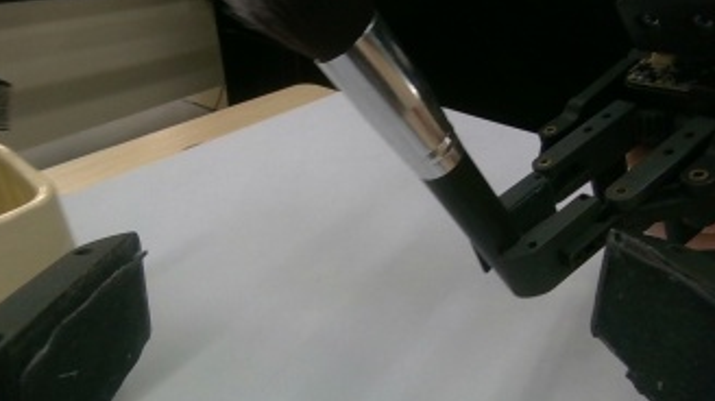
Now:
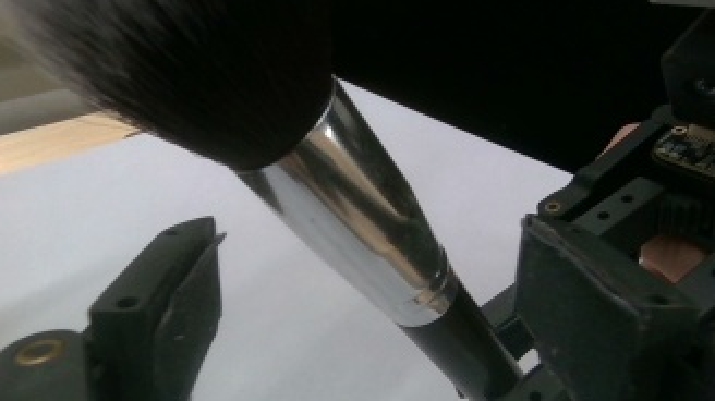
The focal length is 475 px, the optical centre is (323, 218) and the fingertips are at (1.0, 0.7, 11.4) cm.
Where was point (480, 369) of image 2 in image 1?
[493, 228]
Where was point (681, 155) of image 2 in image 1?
[645, 77]
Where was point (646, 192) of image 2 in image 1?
[621, 109]
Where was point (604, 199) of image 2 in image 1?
[589, 119]
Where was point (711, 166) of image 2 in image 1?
[666, 81]
